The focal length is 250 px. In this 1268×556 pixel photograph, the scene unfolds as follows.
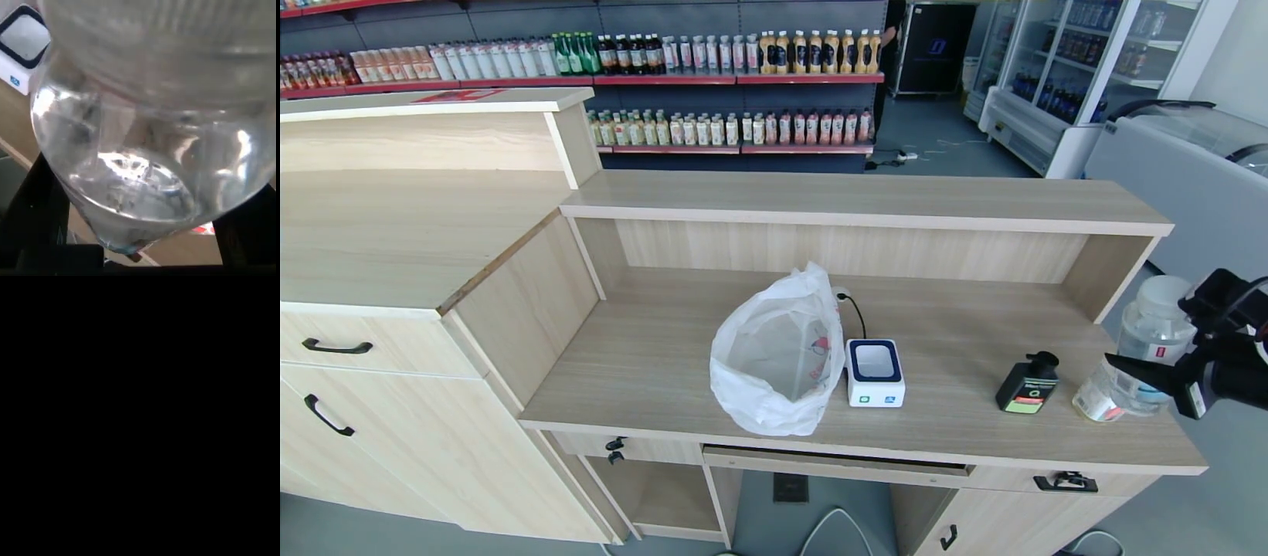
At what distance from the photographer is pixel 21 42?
37.5 centimetres

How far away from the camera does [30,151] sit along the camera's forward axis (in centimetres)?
37.9

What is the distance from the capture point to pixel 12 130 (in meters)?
0.381

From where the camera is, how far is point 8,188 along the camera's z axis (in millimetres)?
879

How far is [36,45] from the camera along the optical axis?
1.272 feet
